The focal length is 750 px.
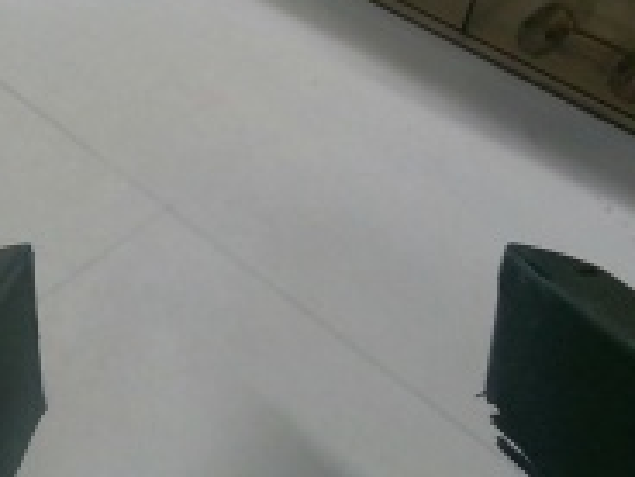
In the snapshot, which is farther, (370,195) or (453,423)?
(370,195)

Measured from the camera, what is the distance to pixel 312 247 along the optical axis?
17.0 cm

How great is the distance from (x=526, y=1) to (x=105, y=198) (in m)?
0.120

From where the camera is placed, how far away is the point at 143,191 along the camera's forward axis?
0.175 meters

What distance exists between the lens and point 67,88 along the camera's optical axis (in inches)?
7.72

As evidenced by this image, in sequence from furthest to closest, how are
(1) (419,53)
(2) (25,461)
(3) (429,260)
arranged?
1. (1) (419,53)
2. (3) (429,260)
3. (2) (25,461)

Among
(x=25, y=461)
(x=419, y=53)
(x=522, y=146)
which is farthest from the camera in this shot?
(x=419, y=53)

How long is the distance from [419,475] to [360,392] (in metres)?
0.019

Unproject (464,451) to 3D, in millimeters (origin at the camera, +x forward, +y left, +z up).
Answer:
(143, -26, -39)

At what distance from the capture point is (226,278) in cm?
16.1

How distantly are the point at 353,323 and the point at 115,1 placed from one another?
0.132 metres

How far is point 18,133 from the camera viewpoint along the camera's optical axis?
0.600 feet

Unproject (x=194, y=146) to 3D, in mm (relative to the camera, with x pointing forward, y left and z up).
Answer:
(187, 31, 23)

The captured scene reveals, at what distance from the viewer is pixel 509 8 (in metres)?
0.211

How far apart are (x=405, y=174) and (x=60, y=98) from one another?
0.092m

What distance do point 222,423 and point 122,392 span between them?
2.0 cm

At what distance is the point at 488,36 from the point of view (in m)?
0.219

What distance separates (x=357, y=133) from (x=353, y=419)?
0.082 m

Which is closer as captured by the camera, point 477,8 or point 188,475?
point 188,475

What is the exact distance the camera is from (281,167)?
0.186 meters

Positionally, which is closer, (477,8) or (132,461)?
(132,461)

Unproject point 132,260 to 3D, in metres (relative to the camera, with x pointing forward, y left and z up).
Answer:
(0.161, 0.041, -0.005)

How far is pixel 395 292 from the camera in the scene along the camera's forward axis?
0.165 metres
